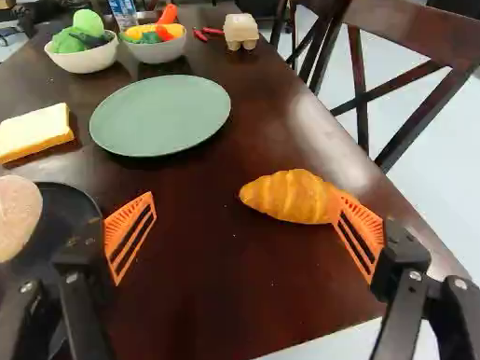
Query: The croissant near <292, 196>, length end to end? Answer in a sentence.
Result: A ruler laid along the croissant near <292, 196> would read about 103 mm.
